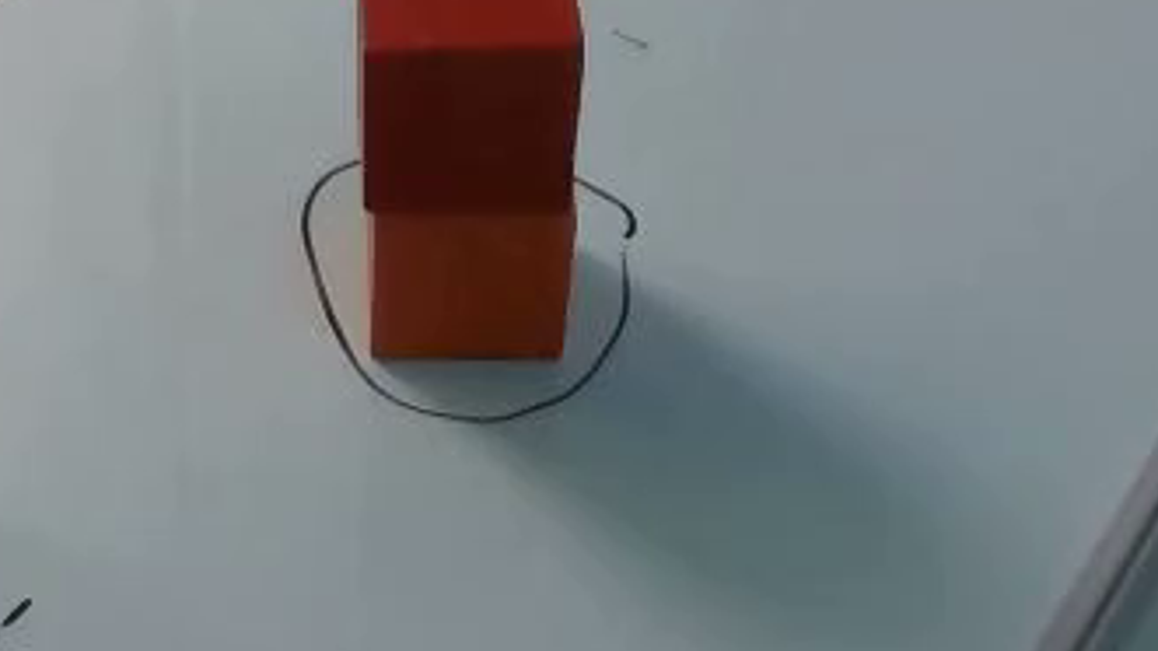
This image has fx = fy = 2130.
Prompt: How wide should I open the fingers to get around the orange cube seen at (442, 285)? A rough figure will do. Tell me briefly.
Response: I'd estimate 48 millimeters.

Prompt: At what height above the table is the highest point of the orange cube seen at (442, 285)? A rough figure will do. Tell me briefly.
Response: It reaches 51 millimeters.

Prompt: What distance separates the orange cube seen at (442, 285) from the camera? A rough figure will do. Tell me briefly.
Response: That's 522 millimeters.

